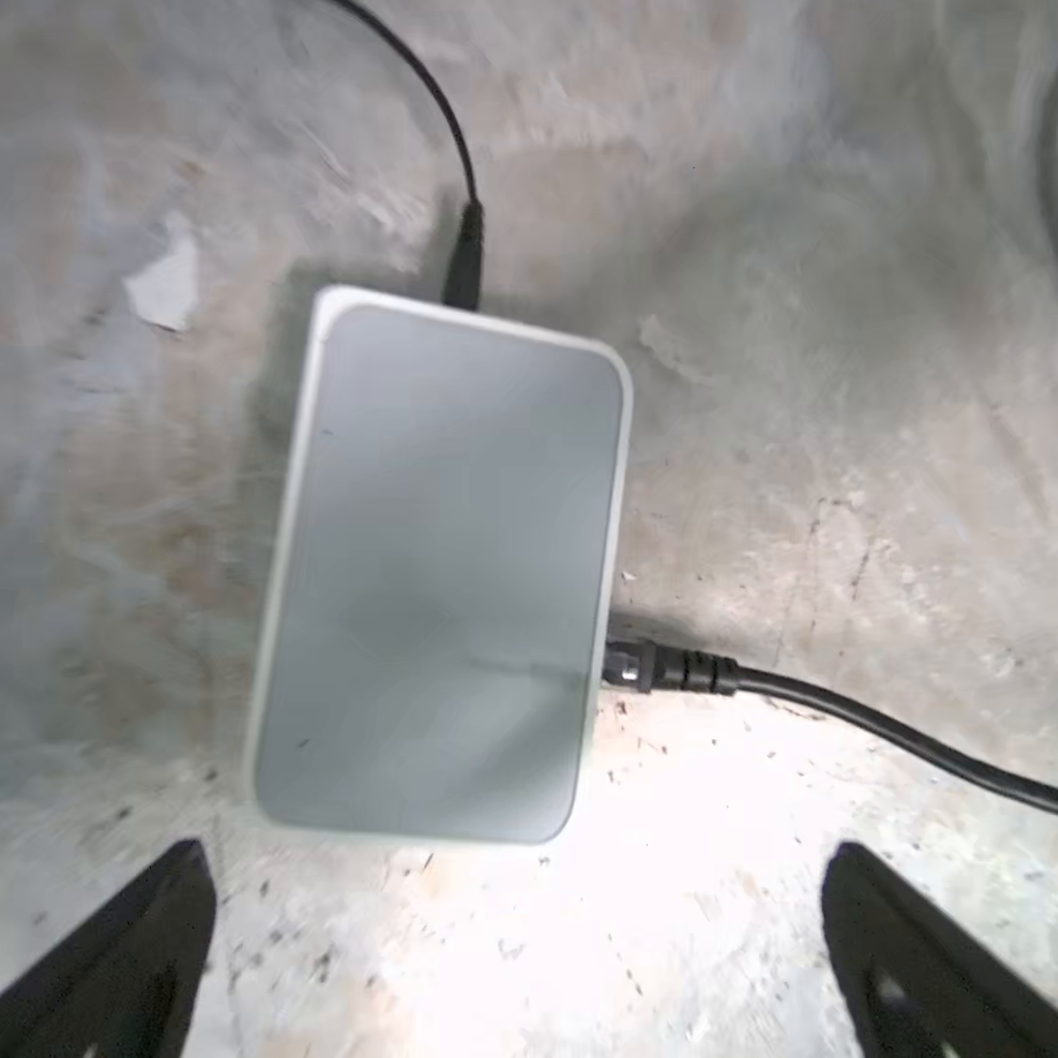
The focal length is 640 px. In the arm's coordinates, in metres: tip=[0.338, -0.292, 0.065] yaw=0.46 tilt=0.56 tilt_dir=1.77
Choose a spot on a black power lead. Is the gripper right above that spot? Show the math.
Black power lead: at (470, 237)
Where the gripper would land: (481, 783)
Offset right in the image ≈ -0.001 m
Offset up in the image ≈ 0.114 m
Image right, in the arm's axes = (cos(yaw), sin(yaw)) = (cos(0.46), sin(0.46)) = (0.896, 0.444)
Image up, in the arm's axes = (-sin(yaw), cos(yaw)) = (-0.444, 0.896)
Move = offset right × image right + offset up × image up = -0.001 × (0.896, 0.444) + 0.114 × (-0.444, 0.896) = (-0.052, 0.102) m
Target = tip + move = (0.338, -0.292) + (-0.052, 0.102) = (0.286, -0.190) m
Length of the move = √((-0.052)² + 0.102²) = 0.114 m
Lined up (within 0.02 m)? 0.114 ≥ 0.02, so no
